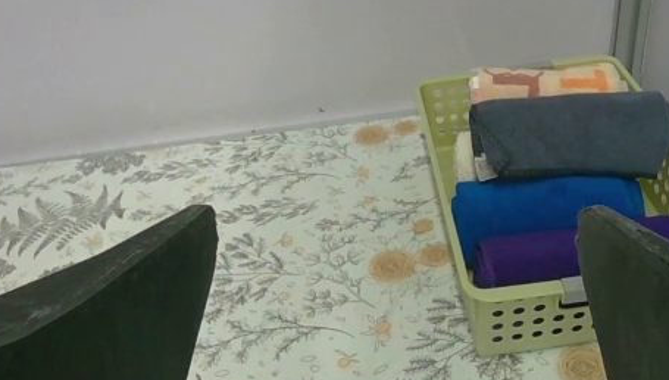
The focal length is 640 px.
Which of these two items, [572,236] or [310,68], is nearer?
[572,236]

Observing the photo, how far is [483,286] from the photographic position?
458 millimetres

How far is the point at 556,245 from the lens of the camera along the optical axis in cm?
45.3

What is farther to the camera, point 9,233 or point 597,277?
point 9,233

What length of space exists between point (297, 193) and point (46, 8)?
1.088 feet

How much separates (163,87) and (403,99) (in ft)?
0.922

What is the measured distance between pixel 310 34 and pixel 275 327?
1.103 feet

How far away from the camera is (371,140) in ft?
2.353

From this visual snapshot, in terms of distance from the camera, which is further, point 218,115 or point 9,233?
point 218,115

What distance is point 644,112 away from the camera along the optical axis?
48.9 cm

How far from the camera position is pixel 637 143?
48.7 cm

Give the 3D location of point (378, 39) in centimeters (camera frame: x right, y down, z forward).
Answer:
(5.1, -17.2, 71.7)

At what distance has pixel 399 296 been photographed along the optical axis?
54.0cm

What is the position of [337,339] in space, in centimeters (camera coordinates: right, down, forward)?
(0.4, 11.8, 51.8)

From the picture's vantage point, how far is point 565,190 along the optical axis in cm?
50.3

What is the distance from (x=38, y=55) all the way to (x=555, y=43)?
586 millimetres

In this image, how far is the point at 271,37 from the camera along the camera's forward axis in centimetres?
71.6

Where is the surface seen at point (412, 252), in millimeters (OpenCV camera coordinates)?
(71, 56, 577)

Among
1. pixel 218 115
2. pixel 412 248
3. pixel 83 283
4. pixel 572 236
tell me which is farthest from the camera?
pixel 218 115

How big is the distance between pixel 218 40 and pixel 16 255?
298 millimetres

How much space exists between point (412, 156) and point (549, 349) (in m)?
0.271

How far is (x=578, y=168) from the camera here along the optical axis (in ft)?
1.645

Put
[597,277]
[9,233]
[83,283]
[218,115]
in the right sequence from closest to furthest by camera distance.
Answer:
[83,283] < [597,277] < [9,233] < [218,115]
